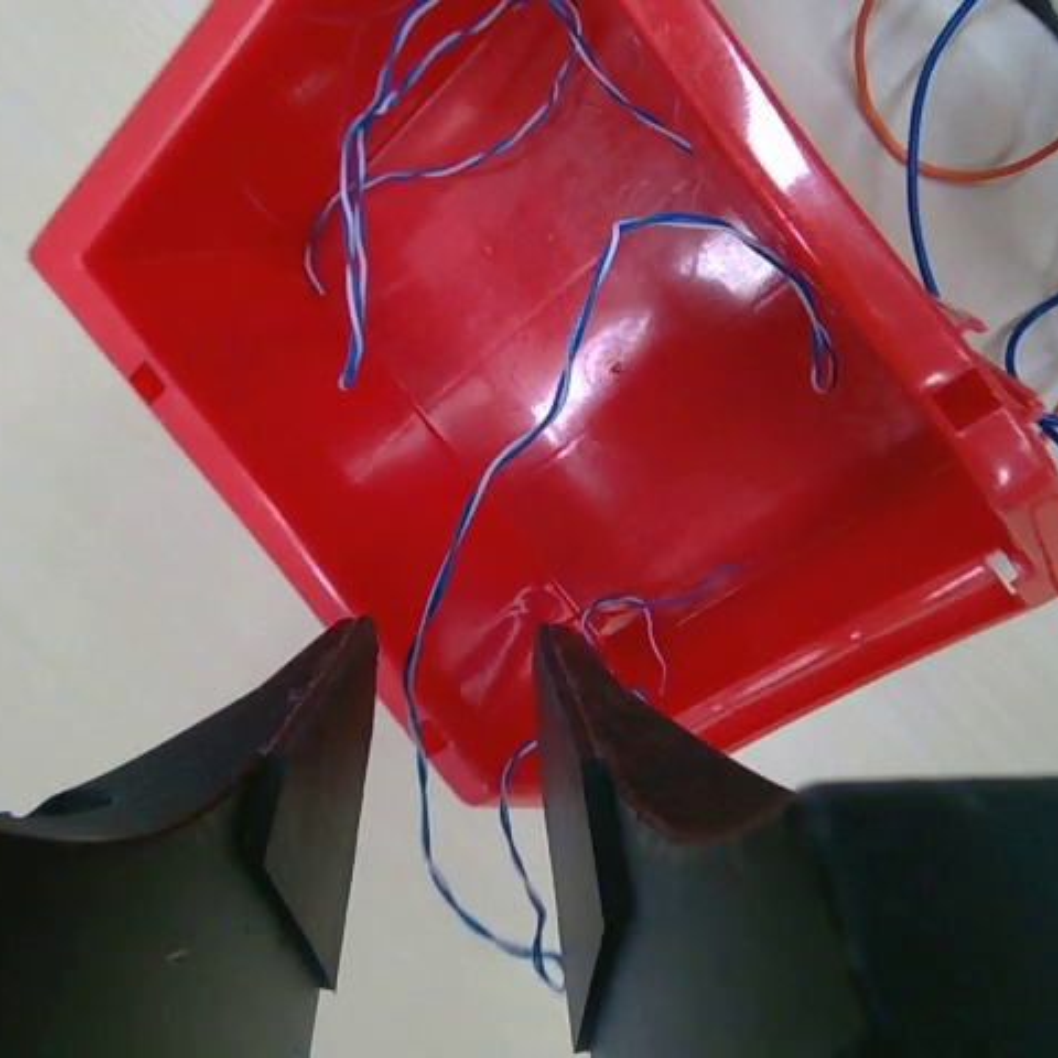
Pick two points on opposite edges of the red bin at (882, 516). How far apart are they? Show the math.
Real size ≈ 11.5 cm
Edges: (291, 578), (816, 159)
Apparent size = √((816 - 291)² + (578 - 159)²) = 672 px
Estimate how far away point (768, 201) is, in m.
0.122
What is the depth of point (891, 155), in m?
0.180
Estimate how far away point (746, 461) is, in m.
0.209
